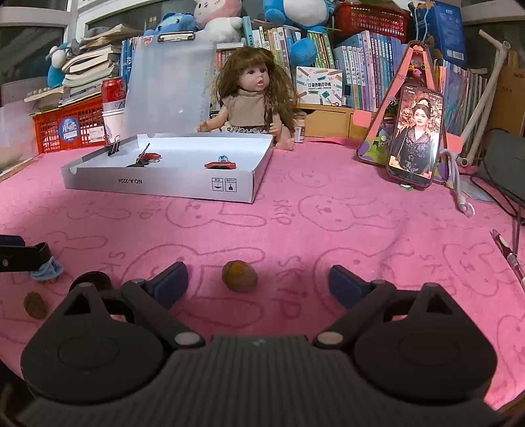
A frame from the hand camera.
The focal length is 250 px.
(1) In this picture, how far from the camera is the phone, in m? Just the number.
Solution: 0.310
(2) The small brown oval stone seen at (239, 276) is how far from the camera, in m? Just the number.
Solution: 0.146
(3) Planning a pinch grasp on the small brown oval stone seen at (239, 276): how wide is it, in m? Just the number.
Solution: 0.023
